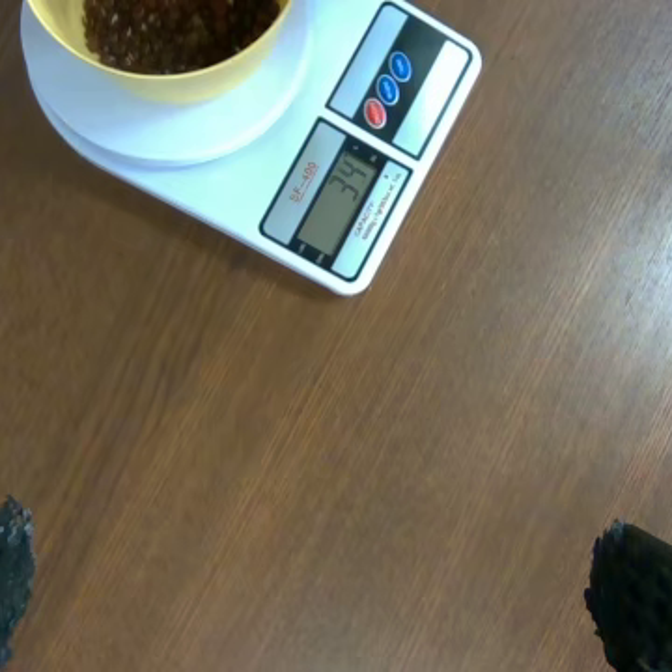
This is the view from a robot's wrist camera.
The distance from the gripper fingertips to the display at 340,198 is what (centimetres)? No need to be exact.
24 cm

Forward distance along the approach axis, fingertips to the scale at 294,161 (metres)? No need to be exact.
0.24 m

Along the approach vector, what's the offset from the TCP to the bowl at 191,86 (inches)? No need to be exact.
8 in

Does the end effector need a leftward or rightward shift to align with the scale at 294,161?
Left

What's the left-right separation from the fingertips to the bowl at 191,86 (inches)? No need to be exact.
2 in left

